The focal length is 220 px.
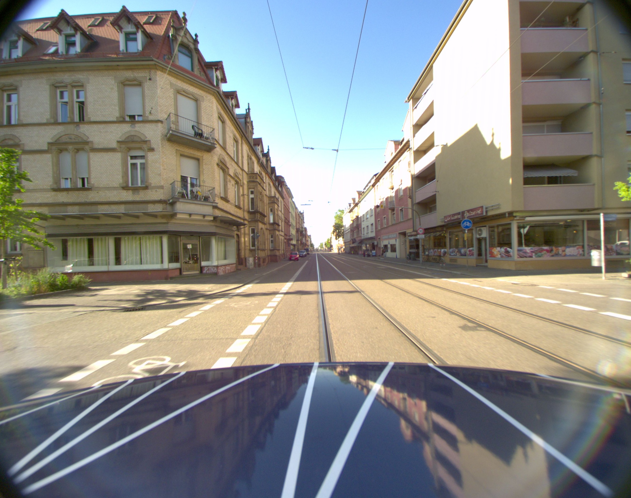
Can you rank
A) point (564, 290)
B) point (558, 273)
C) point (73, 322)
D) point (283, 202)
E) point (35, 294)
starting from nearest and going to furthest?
point (73, 322), point (564, 290), point (35, 294), point (558, 273), point (283, 202)

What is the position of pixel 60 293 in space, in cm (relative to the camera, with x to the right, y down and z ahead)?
(-1074, 175, 929)

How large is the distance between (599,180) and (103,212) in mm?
27036

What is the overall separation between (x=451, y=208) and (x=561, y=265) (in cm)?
697

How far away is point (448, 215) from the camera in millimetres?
17588

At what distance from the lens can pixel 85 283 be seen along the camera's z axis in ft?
33.3

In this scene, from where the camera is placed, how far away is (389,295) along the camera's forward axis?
7.73 m

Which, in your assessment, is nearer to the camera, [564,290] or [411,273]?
[564,290]

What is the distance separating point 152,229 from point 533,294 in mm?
17444

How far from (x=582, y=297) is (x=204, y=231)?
16989mm

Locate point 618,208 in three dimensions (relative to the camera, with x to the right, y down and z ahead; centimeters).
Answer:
(1591, -228, 1169)

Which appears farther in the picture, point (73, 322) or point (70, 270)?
point (70, 270)

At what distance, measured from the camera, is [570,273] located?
11.5m

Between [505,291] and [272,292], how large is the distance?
8.67 meters

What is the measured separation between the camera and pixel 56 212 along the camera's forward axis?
12583 millimetres

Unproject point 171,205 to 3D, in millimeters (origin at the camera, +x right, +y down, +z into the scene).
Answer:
(-8347, -2647, 12757)

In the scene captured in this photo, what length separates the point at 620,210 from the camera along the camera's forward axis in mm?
12318

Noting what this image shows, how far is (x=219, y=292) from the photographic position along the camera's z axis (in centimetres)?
956

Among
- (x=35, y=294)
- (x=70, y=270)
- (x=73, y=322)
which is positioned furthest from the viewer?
(x=70, y=270)

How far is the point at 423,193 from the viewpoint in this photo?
21.7 meters

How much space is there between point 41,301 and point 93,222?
6012 mm

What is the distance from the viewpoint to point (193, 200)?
45.0 feet

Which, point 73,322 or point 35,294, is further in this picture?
point 35,294
